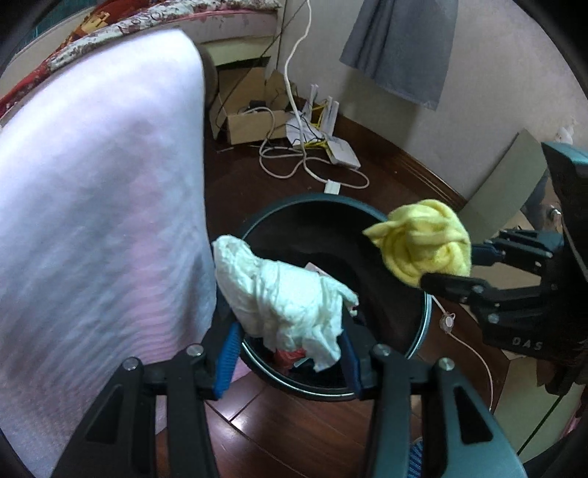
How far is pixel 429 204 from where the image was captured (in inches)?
5.67

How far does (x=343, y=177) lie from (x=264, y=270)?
0.646 meters

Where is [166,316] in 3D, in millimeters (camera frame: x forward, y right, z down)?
(106, -66, 36)

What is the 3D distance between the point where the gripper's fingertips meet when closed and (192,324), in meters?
0.071

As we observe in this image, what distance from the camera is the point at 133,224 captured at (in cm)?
6.1

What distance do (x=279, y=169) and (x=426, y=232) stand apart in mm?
583

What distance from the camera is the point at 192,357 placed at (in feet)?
0.230

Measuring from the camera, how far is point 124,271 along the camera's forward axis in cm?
6.8

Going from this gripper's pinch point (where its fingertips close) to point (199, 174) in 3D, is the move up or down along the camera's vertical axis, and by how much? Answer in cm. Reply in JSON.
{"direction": "up", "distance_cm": 6.4}

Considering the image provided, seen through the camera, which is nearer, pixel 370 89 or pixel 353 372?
pixel 353 372

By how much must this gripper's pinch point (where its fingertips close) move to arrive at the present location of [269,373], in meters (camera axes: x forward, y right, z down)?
(0.042, -0.015, 0.071)

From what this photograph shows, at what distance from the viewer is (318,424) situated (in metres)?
0.339

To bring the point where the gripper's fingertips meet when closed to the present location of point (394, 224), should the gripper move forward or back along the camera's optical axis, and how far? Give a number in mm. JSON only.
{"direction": "forward", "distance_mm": 23}

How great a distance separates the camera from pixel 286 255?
361 millimetres

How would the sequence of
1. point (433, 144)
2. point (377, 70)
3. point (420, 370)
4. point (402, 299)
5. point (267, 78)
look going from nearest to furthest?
1. point (420, 370)
2. point (402, 299)
3. point (377, 70)
4. point (433, 144)
5. point (267, 78)

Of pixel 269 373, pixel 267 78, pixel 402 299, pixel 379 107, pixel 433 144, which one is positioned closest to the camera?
pixel 269 373

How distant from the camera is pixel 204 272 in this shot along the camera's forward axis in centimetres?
13.2

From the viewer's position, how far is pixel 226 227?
21.32 inches

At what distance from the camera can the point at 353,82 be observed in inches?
24.79

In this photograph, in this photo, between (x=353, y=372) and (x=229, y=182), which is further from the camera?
(x=229, y=182)

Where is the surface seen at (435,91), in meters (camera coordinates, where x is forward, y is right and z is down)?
(0.361, 0.369, -0.397)

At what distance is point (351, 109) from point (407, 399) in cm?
91.8

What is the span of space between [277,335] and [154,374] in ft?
0.182

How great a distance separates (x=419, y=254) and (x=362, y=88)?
78.5 cm

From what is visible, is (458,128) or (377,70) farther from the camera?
(458,128)

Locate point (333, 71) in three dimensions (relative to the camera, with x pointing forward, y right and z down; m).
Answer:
(0.638, 0.175, -0.678)

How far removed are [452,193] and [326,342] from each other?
33.19 inches
